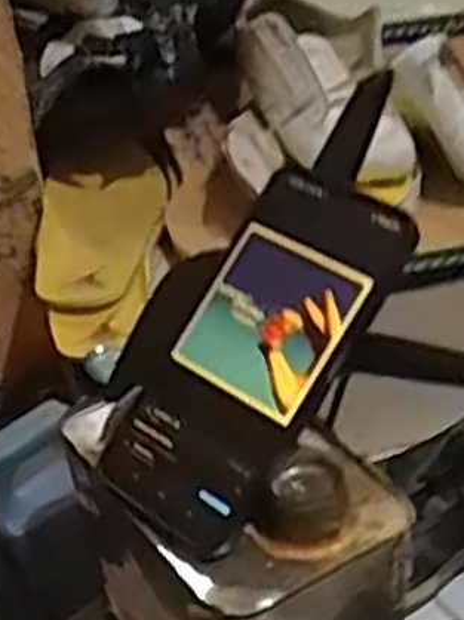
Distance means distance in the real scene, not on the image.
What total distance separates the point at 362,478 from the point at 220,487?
0.069 meters

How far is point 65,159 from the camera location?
2.943 ft

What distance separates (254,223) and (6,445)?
0.203 m

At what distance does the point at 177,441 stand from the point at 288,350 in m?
0.064

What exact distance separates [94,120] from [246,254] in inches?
17.08

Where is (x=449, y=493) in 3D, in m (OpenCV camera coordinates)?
(0.144, 0.121, 0.679)

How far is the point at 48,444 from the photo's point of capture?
0.594 m

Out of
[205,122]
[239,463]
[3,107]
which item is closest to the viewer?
[239,463]

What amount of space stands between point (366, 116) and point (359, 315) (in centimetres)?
10.3

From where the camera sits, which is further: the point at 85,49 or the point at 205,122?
the point at 205,122

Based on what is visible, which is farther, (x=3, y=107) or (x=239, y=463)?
(x=3, y=107)

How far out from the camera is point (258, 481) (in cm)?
43.9

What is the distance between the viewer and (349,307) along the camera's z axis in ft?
1.443

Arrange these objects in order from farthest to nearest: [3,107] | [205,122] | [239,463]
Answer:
[205,122], [3,107], [239,463]

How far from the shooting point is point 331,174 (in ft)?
1.598

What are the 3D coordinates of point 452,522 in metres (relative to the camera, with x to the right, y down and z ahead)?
(0.145, 0.139, 0.670)

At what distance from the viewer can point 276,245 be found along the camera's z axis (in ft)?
1.522

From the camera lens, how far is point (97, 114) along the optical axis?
34.17 inches

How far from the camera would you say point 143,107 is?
34.32 inches

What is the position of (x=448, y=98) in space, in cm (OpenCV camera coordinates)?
(16.7, -16.1, 82.5)

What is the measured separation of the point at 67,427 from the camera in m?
0.516

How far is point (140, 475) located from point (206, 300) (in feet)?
0.275
